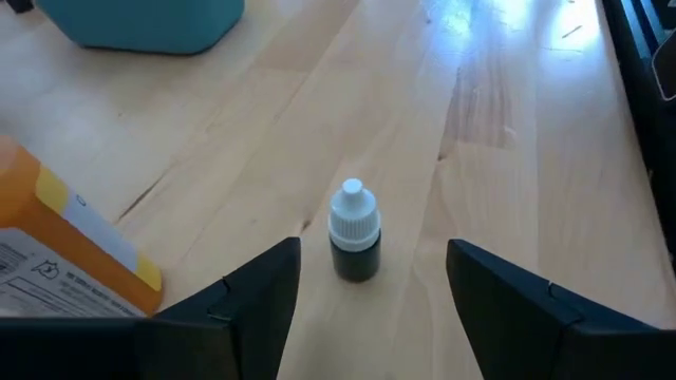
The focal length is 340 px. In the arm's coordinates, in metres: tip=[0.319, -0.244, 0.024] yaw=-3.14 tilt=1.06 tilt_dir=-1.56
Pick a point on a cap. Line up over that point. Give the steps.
Cap: pixel (355, 214)
Going straight down, the gripper lands at: (368, 292)
Offset right in the picture ≈ -0.005 m
Offset up in the picture ≈ 0.007 m
Picture right, in the arm's axes = (cos(yaw), sin(yaw)) = (cos(-3.14), sin(-3.14)) = (-1.000, -0.002)
Picture up, in the arm's axes = (-sin(yaw), cos(yaw)) = (0.002, -1.000)
Move = offset right * picture right + offset up * picture up = -0.005 * (-1.000, -0.002) + 0.007 * (0.002, -1.000) = (0.005, -0.007) m
New position = tip + move = (0.319, -0.244) + (0.005, -0.007) = (0.324, -0.251) m
Distance to move = sqrt(0.005^2 + (-0.007)^2) = 0.009 m
Lined up before moving (within 0.02 m)? 0.009 < 0.02, so yes
